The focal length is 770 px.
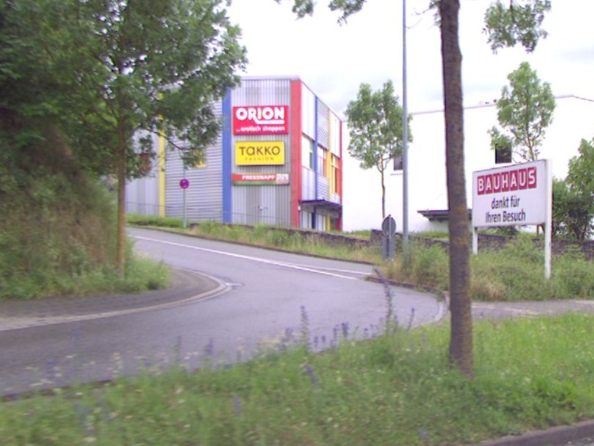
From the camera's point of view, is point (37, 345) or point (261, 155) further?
point (261, 155)

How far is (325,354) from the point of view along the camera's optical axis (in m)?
7.60

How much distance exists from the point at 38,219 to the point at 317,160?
140ft

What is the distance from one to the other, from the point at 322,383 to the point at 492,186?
583 inches

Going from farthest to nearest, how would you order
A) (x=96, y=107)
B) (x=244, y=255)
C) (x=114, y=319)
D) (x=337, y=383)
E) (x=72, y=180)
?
(x=244, y=255) > (x=96, y=107) > (x=72, y=180) > (x=114, y=319) > (x=337, y=383)

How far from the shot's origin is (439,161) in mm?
43045

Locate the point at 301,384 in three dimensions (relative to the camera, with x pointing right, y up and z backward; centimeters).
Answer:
(5, -134, -667)

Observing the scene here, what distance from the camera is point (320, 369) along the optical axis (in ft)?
23.2

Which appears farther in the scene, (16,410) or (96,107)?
(96,107)

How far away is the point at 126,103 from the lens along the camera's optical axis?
17.5 m

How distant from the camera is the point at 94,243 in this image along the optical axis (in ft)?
57.0

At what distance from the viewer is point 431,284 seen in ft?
59.6

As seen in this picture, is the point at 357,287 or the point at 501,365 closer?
the point at 501,365

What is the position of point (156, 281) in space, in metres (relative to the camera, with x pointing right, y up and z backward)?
(-3.03, -1.25, -17.27)

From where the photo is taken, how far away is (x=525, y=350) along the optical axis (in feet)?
29.1

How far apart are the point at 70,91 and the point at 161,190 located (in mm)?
42177

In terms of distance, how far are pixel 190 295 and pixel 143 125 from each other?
3861 mm

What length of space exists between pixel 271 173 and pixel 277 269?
28296mm

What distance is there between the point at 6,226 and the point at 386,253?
11.1m

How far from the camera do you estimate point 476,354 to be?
846 cm

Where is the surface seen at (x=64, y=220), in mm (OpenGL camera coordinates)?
(-4771, 17, -16669)

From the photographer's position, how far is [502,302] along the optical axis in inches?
592

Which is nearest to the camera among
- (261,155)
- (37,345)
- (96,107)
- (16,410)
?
(37,345)
